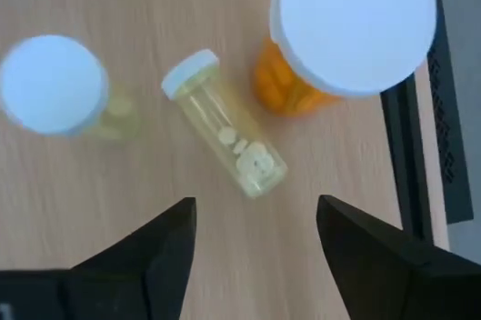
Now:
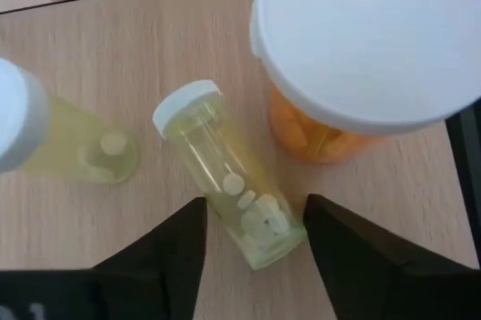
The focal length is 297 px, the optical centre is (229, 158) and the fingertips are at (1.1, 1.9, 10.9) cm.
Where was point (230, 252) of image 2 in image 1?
[225, 190]
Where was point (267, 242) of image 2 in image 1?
[259, 178]
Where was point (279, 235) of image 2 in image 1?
[267, 172]
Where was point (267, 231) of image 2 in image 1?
[257, 170]
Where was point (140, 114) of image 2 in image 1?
[136, 77]
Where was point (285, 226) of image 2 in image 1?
[272, 165]
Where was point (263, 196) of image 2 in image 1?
[253, 143]
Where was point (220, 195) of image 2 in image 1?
[219, 144]
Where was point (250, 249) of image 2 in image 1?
[246, 183]
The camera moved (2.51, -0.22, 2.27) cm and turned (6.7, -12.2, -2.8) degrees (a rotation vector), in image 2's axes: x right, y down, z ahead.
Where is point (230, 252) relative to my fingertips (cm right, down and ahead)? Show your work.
In image 1: (225, 190)
Lens distortion: small
Corrected for the turn = (225, 190) rotated by (-6.7, 12.2, 2.8) degrees = (287, 228)
Parallax in x = 287 - 230 = 57 px
Pixels from centre = 287 - 229 = 58 px
Depth = (focal length · move right - pixels from centre · move ahead) / parallax = (297 · 2.51 - 58 · 2.27) / 57 = (745.47 - 131.66) / 57 = 613.81 / 57 = 10.8 cm
Right of the camera = (x - centre x) · depth / focal length = (230 - 229) · 10.8 / 297 = 0.0 cm
Down from the camera = (y - centre y) · depth / focal length = (252 - 158) · 10.8 / 297 = 3.4 cm
Offset = (right, down, depth) - fingertips = (0.0, 3.4, 10.8) - (1.1, 1.9, 10.9) = (-1.1, 1.5, -0.1) cm
If I closed now, would that point be between the fingertips? maybe
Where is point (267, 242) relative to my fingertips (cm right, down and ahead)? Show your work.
In image 1: (259, 178)
Lens distortion: small
Corrected for the turn = (259, 178) rotated by (-6.7, 12.2, 2.8) degrees = (324, 218)
Parallax in x = 324 - 267 = 57 px
Pixels from centre = 324 - 229 = 95 px
Depth = (focal length · move right - pixels from centre · move ahead) / parallax = (297 · 2.51 - 95 · 2.27) / 57 = (745.47 - 215.65) / 57 = 529.82 / 57 = 9.3 cm
Right of the camera = (x - centre x) · depth / focal length = (267 - 229) · 9.3 / 297 = 1.2 cm
Down from the camera = (y - centre y) · depth / focal length = (242 - 158) · 9.3 / 297 = 2.6 cm
Offset = (right, down, depth) - fingertips = (1.2, 2.6, 9.3) - (1.1, 1.9, 10.9) = (0.1, 0.7, -1.6) cm
If I closed now, would that point be between the fingertips? yes
